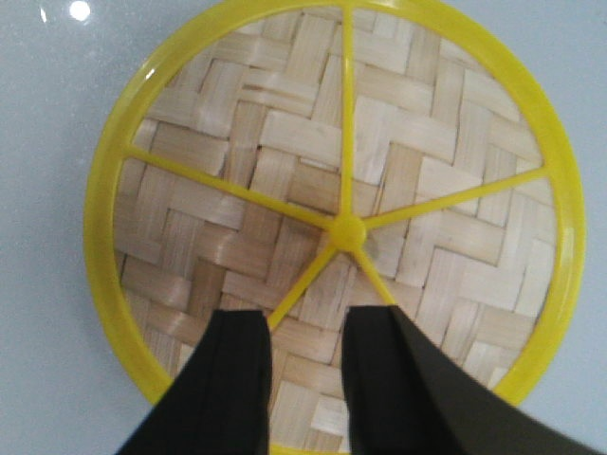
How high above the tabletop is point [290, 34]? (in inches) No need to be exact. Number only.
1
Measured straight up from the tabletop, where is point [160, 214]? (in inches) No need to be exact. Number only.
1
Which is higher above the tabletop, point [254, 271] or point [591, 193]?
point [254, 271]
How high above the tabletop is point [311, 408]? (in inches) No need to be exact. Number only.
1
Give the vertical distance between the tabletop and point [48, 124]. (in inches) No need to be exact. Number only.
0
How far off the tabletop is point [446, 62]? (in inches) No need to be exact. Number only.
1
